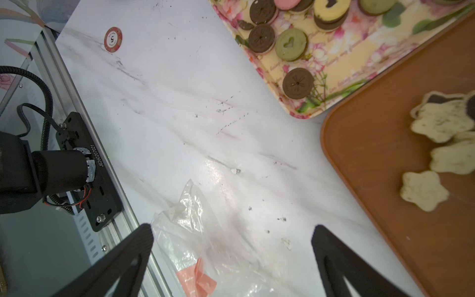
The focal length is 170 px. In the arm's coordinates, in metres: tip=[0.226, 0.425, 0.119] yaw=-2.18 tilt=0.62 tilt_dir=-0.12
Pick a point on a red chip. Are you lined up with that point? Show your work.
Red chip: pixel (113, 39)
Where the gripper would land if it went straight down: (261, 196)
Offset right in the picture ≈ -0.246 m
Offset up in the picture ≈ 0.226 m
Picture right, in the arm's axes = (cos(yaw), sin(yaw)) = (cos(-2.18), sin(-2.18)) = (-0.572, -0.820)
Picture up, in the arm's axes = (-sin(yaw), cos(yaw)) = (0.820, -0.572)
Move = offset right × picture right + offset up × picture up = -0.246 × (-0.572, -0.820) + 0.226 × (0.820, -0.572) = (0.326, 0.072) m
Goal = tip + move = (0.226, 0.425) + (0.326, 0.072) = (0.552, 0.497) m
Distance to move = √(0.326² + 0.072²) = 0.334 m
Lined up (within 0.02 m)? 0.334 ≥ 0.02, so no
